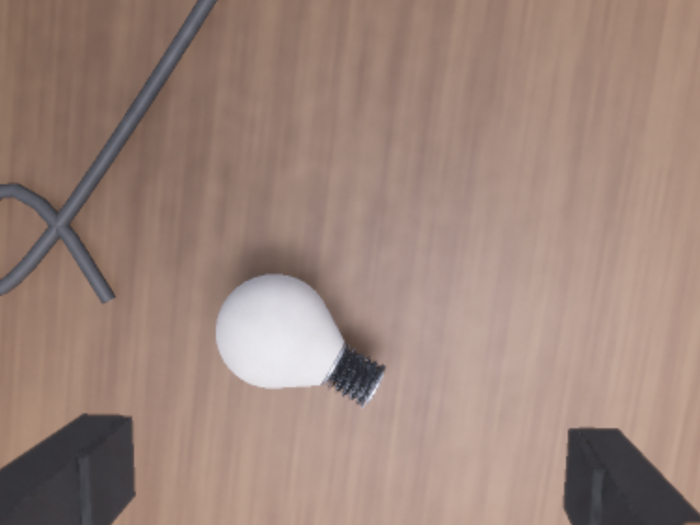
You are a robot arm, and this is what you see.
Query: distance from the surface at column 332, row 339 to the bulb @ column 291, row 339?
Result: ~0.6 inches
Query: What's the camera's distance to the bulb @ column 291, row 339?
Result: ~8.4 inches
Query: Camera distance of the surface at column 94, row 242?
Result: ~9.9 inches
